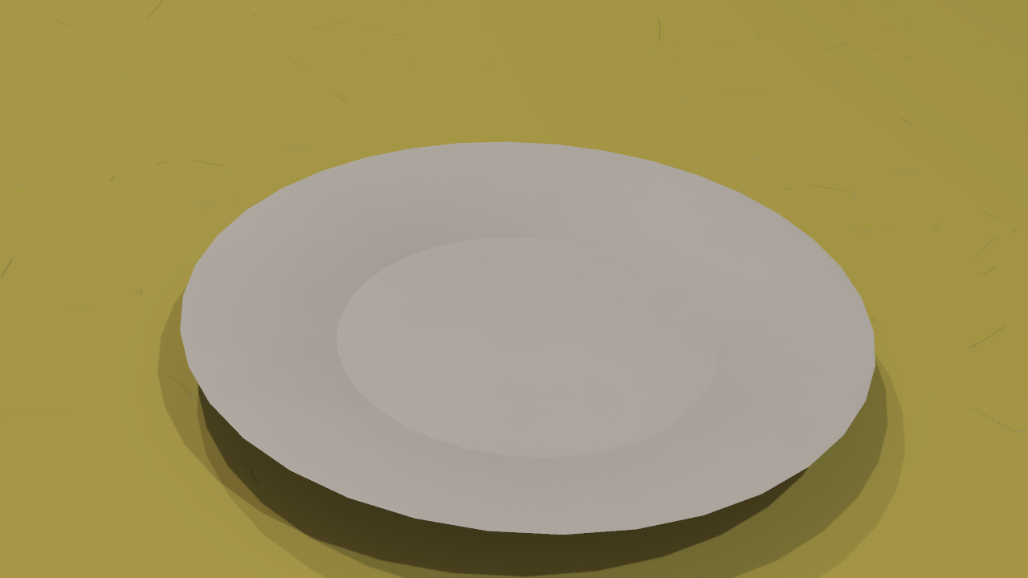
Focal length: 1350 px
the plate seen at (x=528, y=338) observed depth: 348 mm
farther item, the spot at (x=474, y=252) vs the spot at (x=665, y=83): the spot at (x=665, y=83)
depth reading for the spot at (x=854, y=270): 392 mm
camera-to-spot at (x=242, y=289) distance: 345 mm
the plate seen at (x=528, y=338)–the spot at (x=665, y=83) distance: 180 mm
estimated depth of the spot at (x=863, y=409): 337 mm
